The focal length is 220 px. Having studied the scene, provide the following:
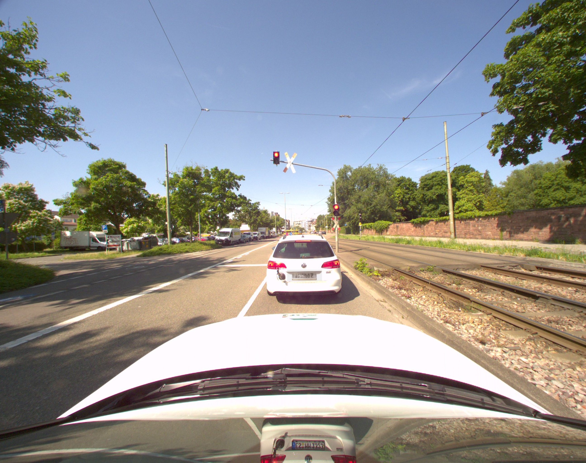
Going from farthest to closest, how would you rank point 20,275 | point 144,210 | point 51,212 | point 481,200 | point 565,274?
1. point 481,200
2. point 51,212
3. point 144,210
4. point 20,275
5. point 565,274

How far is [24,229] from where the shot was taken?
2683 centimetres

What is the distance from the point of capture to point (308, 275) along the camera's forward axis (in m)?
4.74

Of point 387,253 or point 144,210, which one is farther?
point 144,210

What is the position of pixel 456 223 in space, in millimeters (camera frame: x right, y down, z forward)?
(14835, -616, 20466)

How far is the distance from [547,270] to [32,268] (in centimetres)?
2006

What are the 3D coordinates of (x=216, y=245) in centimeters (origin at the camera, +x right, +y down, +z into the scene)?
(-997, 182, 2696)

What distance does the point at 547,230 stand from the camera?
12918 mm

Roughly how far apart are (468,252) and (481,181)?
7614cm

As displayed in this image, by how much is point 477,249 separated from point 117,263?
827 inches

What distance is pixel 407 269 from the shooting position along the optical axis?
310 inches

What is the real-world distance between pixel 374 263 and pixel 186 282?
683cm

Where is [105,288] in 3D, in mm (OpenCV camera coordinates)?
(-5800, 1737, 6639)

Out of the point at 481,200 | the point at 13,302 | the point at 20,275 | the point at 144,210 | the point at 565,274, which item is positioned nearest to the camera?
the point at 13,302

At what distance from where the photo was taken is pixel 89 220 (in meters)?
23.2

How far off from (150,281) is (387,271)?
788 centimetres

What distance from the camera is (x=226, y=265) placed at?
34.6ft

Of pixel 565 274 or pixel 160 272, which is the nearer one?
pixel 565 274

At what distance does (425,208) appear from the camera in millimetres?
78428

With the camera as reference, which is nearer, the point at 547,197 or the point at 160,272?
the point at 160,272

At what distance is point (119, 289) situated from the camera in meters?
6.34

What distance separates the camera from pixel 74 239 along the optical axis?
3403 cm

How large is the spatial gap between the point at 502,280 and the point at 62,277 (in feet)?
55.0
